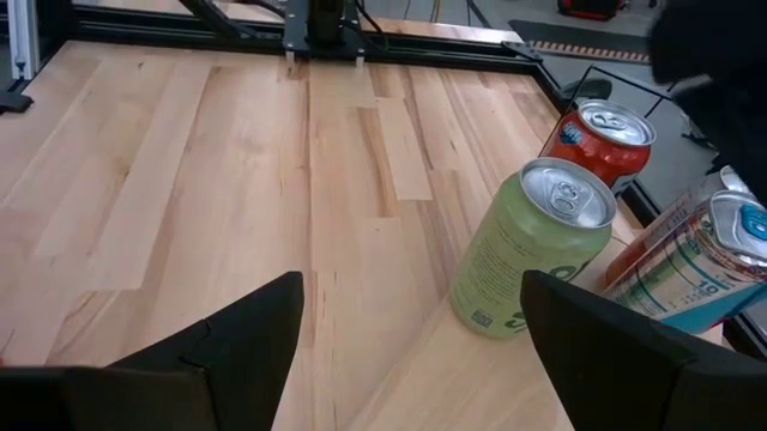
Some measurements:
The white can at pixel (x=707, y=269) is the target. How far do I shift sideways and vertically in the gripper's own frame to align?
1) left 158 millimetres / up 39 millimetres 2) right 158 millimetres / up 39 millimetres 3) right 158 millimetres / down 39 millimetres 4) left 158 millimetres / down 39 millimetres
3
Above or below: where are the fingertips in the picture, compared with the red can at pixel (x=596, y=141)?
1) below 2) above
1
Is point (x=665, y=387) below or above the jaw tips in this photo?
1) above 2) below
2
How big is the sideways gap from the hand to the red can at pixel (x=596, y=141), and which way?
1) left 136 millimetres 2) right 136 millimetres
2
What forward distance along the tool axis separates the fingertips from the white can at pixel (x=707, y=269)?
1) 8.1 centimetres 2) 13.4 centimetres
1
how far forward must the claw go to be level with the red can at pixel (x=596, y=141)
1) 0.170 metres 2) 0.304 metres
1
